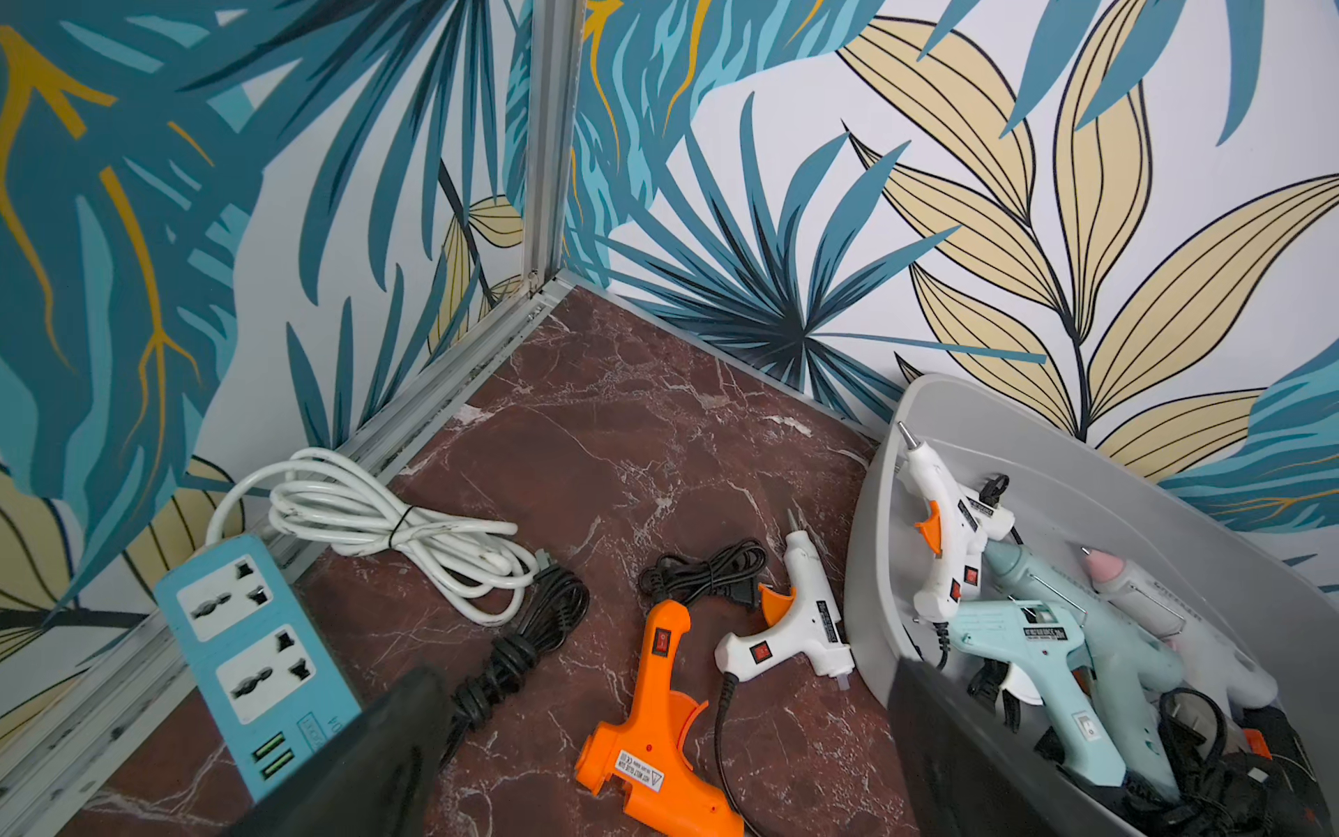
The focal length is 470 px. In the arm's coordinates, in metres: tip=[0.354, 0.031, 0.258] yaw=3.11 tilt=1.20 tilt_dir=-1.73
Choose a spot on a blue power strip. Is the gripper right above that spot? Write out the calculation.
Blue power strip: at (252, 653)
Going straight down, the gripper lands at: (532, 790)
Offset right in the picture ≈ -0.158 m
Offset up in the picture ≈ 0.049 m
Picture right, in the arm's axes = (cos(yaw), sin(yaw)) = (cos(3.11), sin(3.11)) = (-1.000, 0.032)
Picture up, in the arm's axes = (-sin(yaw), cos(yaw)) = (-0.032, -1.000)
Move = offset right * picture right + offset up * picture up = -0.158 * (-1.000, 0.032) + 0.049 * (-0.032, -1.000) = (0.156, -0.054) m
Goal = tip + move = (0.354, 0.031) + (0.156, -0.054) = (0.510, -0.023) m
Length of the move = sqrt(0.156^2 + (-0.054)^2) = 0.165 m
Lined up (within 0.02 m)? 0.165 >= 0.02, so no
